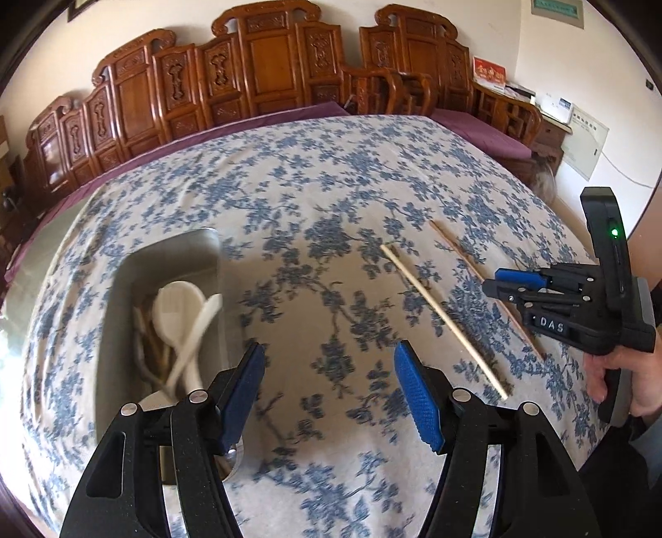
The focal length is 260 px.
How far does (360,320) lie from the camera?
213 millimetres

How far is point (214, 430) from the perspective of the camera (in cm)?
6.1

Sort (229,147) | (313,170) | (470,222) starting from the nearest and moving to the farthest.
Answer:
1. (470,222)
2. (313,170)
3. (229,147)

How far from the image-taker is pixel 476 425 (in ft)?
0.182

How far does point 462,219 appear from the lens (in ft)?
0.972

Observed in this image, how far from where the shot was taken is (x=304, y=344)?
202mm

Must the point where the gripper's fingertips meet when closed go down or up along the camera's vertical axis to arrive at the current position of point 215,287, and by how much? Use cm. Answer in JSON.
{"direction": "up", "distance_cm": 2.9}

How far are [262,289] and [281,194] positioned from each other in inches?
6.21

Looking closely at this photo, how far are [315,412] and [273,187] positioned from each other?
303mm

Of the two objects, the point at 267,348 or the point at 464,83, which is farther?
the point at 464,83

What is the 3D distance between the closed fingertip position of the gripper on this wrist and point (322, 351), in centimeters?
7.0

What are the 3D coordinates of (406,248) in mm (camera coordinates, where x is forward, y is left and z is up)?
(265, -81, 36)

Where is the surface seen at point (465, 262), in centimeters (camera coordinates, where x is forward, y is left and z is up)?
(25.1, -14.7, 2.1)

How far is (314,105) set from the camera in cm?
100.4

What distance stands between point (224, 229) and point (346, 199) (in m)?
0.162

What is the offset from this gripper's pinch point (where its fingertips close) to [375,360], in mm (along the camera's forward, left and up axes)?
(61, -35, -27)

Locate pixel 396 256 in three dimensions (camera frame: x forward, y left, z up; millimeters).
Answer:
(258, -69, 26)

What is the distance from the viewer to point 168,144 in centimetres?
89.4

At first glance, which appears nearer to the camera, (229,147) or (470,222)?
(470,222)

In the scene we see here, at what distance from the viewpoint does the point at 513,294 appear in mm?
186

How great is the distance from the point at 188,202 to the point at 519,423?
17.05 inches

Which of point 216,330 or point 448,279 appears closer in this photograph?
point 216,330

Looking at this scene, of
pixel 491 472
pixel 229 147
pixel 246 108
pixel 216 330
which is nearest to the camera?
pixel 491 472

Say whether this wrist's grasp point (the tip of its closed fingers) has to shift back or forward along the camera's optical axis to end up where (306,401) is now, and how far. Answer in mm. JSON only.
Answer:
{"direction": "forward", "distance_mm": 42}

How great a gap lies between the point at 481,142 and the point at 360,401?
1018mm

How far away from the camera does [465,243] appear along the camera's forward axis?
270 mm

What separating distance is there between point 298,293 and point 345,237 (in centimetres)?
8.7
